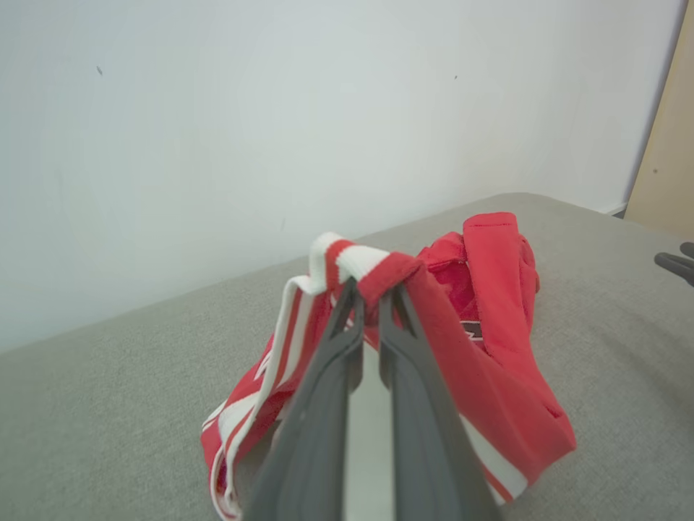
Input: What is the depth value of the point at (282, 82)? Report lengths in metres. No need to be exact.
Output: 0.55
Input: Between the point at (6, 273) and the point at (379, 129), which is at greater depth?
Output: point at (379, 129)
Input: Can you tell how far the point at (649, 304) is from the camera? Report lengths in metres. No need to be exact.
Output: 0.34
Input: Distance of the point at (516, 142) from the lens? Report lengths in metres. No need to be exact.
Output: 0.84
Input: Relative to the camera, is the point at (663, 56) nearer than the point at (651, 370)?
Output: No
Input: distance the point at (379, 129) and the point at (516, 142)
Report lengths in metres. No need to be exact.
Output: 0.41
